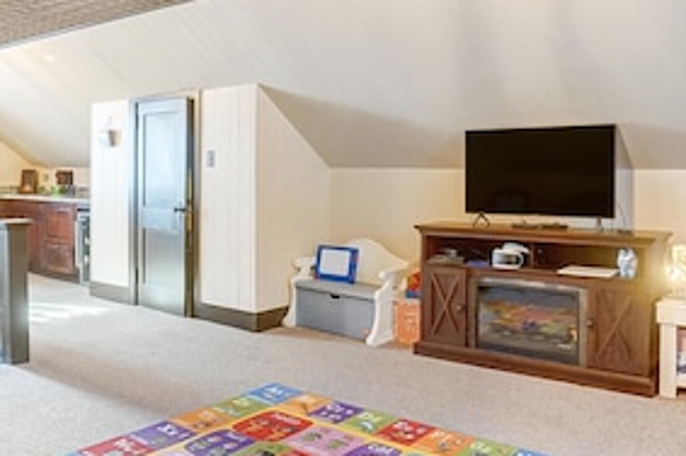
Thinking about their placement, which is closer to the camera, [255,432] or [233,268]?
[255,432]

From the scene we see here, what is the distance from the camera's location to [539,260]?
5.08 meters

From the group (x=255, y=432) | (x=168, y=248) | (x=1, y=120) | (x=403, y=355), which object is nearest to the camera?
(x=255, y=432)

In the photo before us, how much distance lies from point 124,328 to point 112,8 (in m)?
2.59

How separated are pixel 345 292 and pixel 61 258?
4.46 meters

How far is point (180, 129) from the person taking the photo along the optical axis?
626 centimetres

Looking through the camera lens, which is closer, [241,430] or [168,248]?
[241,430]

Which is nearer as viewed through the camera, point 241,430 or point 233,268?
point 241,430

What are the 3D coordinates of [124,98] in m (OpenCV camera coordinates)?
(-2.18, -1.31, 6.93)

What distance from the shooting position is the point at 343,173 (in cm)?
651

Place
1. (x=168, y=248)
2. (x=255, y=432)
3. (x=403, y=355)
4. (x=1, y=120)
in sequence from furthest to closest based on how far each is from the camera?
1. (x=1, y=120)
2. (x=168, y=248)
3. (x=403, y=355)
4. (x=255, y=432)

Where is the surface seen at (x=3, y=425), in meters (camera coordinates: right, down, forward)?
(-1.78, 1.03, 3.73)

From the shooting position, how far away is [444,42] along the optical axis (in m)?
4.48

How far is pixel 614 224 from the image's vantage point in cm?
500

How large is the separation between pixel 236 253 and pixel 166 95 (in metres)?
1.66

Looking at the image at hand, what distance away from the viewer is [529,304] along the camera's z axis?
484 cm

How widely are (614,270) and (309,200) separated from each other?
2765mm

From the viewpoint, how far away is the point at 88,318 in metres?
6.26

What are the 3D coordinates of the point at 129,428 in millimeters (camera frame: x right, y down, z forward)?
(-1109, 1027, 3702)

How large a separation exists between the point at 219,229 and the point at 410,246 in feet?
5.45

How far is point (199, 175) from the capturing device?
245 inches

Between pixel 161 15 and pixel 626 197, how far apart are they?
3.71 m

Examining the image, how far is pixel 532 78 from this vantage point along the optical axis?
4.52 meters
